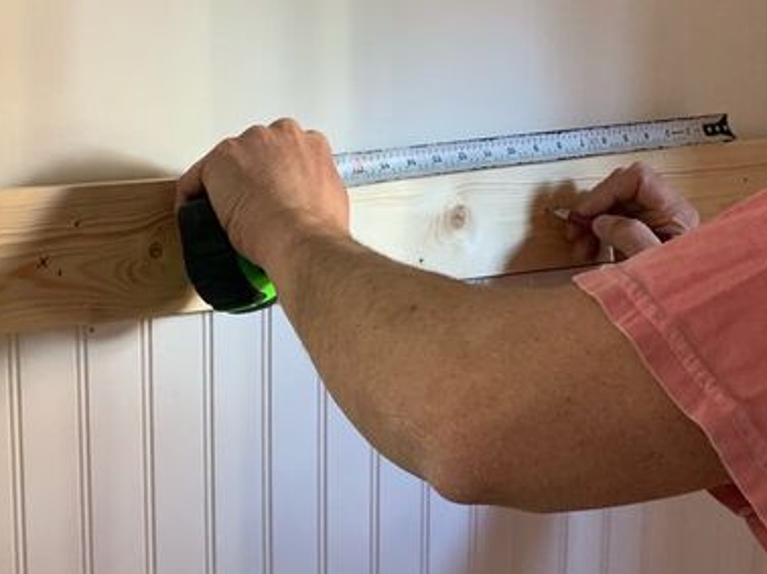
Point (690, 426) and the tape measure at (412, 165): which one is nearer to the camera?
Looks like point (690, 426).

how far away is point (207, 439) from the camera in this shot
Roughly 1.20 metres.

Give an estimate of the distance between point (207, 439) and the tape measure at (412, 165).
Looks like 0.22 metres.

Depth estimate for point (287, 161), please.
Estimated at 1.07 metres.

